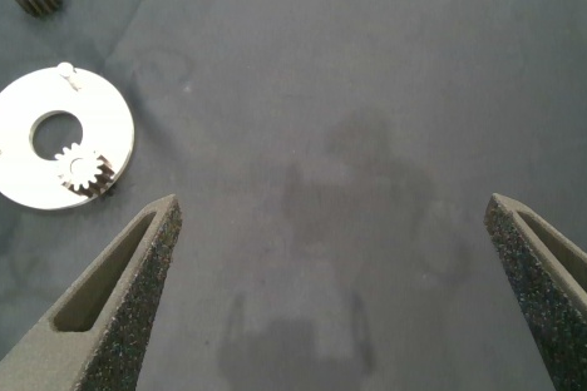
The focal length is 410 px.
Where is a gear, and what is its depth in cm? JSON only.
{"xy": [84, 168], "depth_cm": 35.1}
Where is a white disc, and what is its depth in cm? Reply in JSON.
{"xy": [43, 94], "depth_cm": 37.6}
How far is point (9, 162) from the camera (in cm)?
36.4
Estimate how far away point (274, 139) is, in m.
0.385
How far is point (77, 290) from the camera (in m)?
0.087
